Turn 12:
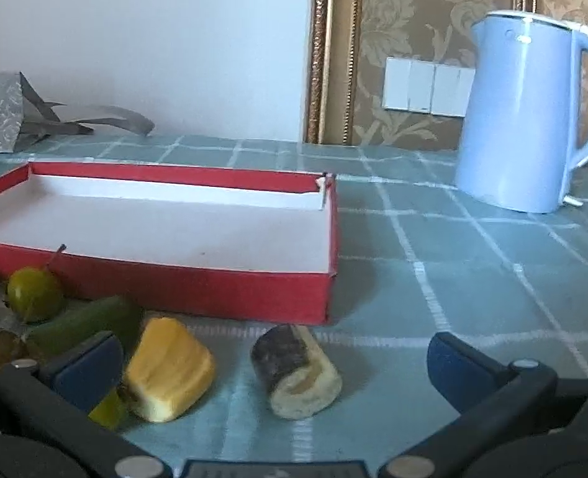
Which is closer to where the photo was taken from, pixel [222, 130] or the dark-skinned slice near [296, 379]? the dark-skinned slice near [296, 379]
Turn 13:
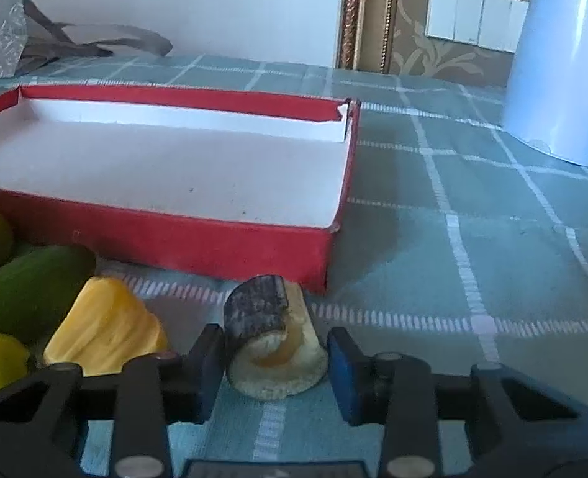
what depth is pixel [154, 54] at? about 23.9 inches
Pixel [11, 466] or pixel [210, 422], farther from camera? pixel [210, 422]
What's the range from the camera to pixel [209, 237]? about 7.8 inches
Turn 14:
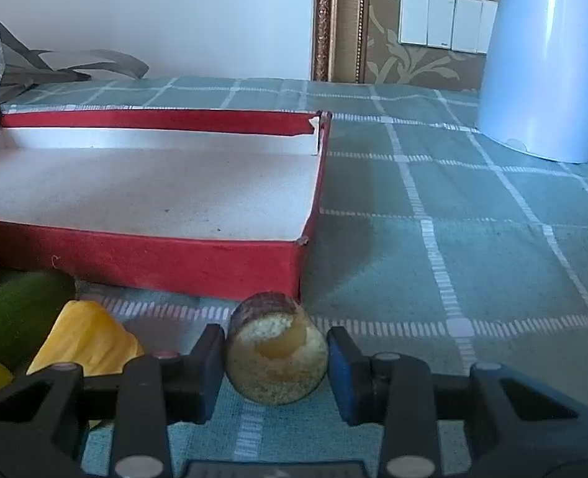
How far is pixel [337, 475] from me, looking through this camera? about 2.2 inches
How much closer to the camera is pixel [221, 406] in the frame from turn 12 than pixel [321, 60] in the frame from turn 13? 21.9 inches
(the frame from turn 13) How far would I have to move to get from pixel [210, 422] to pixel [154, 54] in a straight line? about 23.2 inches
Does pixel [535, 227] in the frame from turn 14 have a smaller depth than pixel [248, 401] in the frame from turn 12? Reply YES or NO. NO
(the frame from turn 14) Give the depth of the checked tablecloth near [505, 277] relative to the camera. about 9.5 inches
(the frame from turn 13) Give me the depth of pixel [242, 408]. about 6.2 inches
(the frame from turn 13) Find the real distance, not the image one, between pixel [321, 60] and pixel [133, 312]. about 27.4 inches
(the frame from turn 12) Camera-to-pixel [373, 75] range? about 29.1 inches
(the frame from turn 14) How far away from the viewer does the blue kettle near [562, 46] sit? about 14.7 inches
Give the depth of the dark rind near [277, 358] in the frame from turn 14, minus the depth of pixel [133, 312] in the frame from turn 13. -1.4 inches
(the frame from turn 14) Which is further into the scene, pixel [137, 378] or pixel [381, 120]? pixel [381, 120]
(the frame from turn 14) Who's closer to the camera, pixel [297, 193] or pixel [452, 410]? pixel [452, 410]
